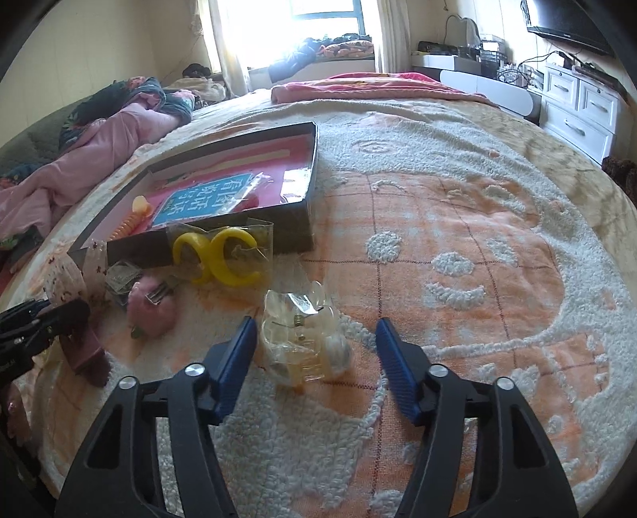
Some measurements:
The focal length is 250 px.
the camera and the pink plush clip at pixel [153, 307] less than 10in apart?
Yes

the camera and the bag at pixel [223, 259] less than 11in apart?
Yes

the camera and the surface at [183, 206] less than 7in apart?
No

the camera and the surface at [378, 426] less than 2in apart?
No

